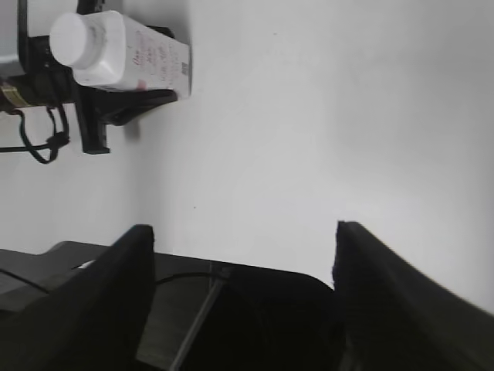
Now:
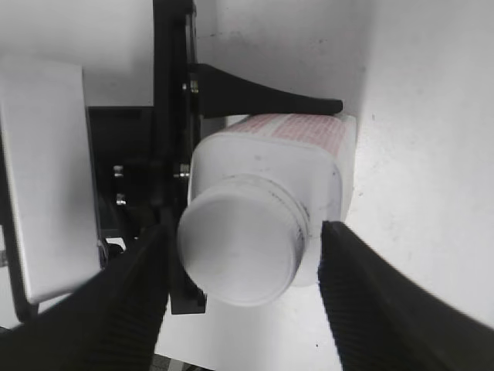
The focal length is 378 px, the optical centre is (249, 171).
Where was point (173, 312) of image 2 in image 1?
[84, 152]
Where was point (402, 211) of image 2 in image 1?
[221, 98]
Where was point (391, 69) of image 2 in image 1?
[201, 20]
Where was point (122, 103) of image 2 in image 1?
hidden
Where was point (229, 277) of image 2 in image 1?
[67, 46]
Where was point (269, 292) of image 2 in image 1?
[79, 46]
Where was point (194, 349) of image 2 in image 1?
hidden
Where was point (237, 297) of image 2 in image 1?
[70, 54]
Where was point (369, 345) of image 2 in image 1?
on the gripper
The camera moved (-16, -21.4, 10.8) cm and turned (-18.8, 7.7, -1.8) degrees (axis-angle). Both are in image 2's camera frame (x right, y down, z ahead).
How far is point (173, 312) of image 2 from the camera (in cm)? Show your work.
Match in image 1: (84, 152)
Lens distortion: small
Corrected for the turn = (84, 152) rotated by (18.8, -7.7, 1.8) degrees = (5, 7)
Shift in y = 7 - 312 = -305 px
Pixels from centre = 7 - 171 = -164 px
Depth = (focal length * move down - pixels from centre * move ahead) / shift = (378 * (-21.4) - (-164) * 10.8) / (-305) = (-8089.2 - (-1771.2)) / (-305) = -6318 / (-305) = 20.7 cm
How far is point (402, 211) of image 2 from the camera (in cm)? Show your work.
Match in image 1: (221, 98)
Lens distortion: small
Corrected for the turn = (221, 98) rotated by (18.8, -7.7, 1.8) degrees = (166, -50)
Shift in y = -50 - 211 = -261 px
Pixels from centre = -50 - 171 = -221 px
Depth = (focal length * move down - pixels from centre * move ahead) / shift = (378 * (-21.4) - (-221) * 10.8) / (-261) = (-8089.2 - (-2386.8)) / (-261) = -5702.4 / (-261) = 21.8 cm
